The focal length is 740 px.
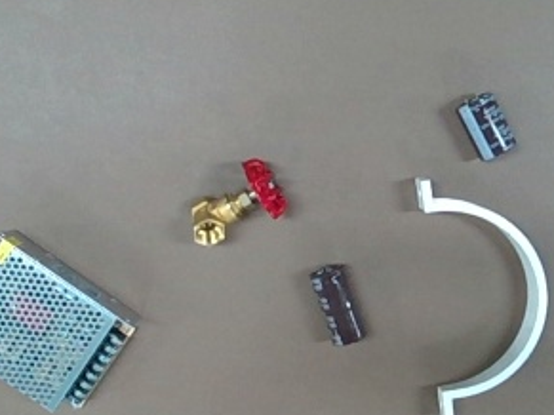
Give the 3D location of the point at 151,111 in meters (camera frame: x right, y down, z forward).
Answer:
(-0.102, -0.077, 0.599)

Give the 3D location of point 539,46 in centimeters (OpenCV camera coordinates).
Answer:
(20.7, -12.6, 59.6)

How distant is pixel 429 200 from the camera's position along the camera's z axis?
0.584 m

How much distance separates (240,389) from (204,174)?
0.606 feet

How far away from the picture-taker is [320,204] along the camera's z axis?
1.989 ft

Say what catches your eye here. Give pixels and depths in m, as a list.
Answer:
- capacitor (337,307): 0.592 m

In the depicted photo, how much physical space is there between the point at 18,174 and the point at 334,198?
10.24 inches

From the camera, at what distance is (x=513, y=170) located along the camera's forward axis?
605 millimetres

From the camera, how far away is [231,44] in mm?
594

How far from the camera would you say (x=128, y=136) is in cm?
60.0

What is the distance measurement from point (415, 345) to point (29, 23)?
1.346 ft

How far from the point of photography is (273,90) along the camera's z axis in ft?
1.961

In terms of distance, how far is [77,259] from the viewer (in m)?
0.609

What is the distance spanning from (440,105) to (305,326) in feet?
0.690

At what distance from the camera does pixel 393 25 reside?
23.36 inches
